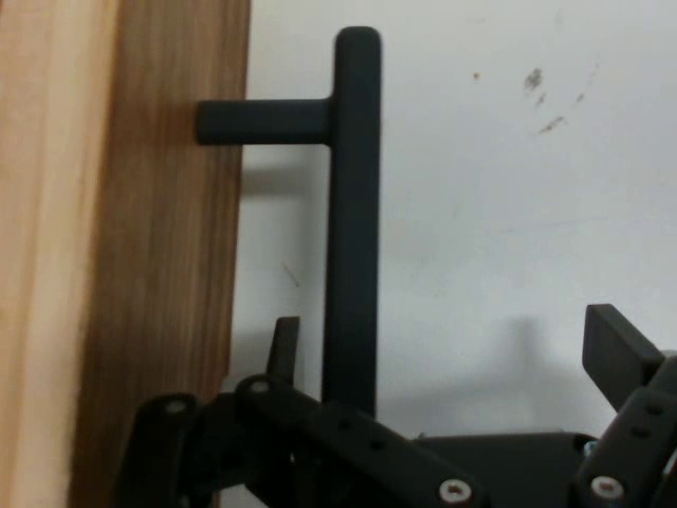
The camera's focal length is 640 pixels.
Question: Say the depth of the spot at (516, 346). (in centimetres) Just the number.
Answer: 21.9

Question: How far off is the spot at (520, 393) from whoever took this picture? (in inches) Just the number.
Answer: 8.5

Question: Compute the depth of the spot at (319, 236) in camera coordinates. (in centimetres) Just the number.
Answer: 23.9

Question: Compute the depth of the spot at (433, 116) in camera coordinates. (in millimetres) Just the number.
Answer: 246

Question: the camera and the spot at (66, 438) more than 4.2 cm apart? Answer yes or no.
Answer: Yes.

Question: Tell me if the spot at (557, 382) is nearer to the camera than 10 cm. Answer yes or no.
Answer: No.

